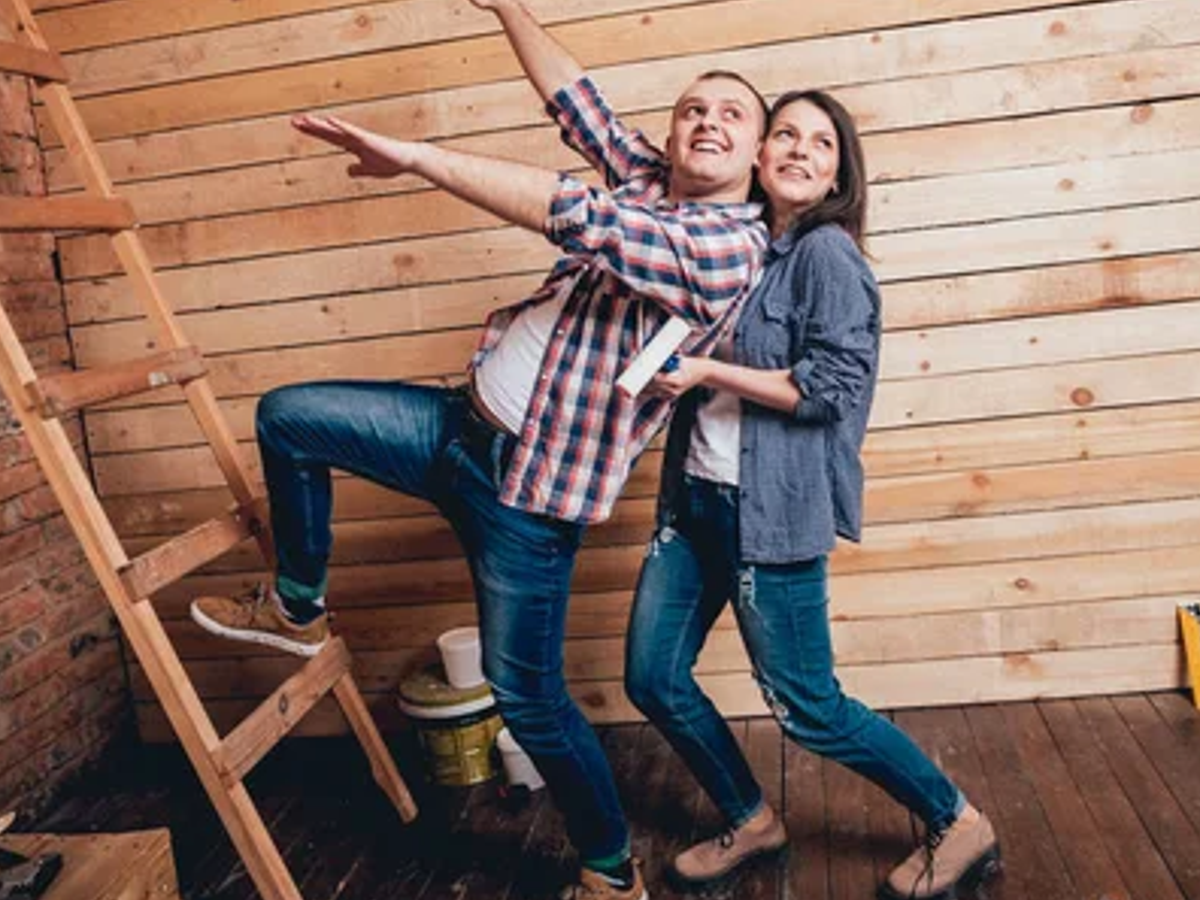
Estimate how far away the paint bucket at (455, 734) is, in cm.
302.1
